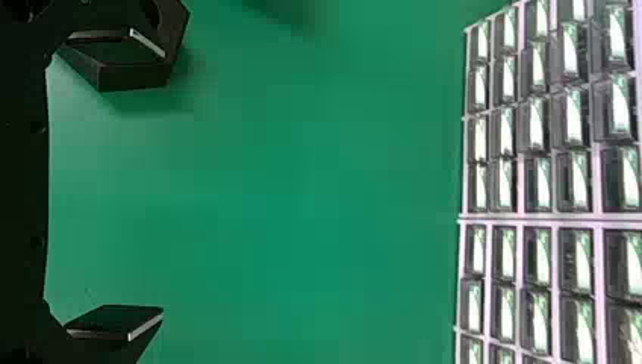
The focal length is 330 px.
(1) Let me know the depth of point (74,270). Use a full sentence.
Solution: In this image, the depth of point (74,270) is roughly 9.5 in.
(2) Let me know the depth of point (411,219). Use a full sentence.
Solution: In this image, the depth of point (411,219) is roughly 18.0 in.
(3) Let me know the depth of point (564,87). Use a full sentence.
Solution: In this image, the depth of point (564,87) is roughly 15.5 in.
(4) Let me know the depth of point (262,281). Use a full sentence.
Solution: In this image, the depth of point (262,281) is roughly 12.8 in.
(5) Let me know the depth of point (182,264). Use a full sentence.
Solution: In this image, the depth of point (182,264) is roughly 11.1 in.
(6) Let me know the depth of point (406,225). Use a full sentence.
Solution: In this image, the depth of point (406,225) is roughly 17.8 in.
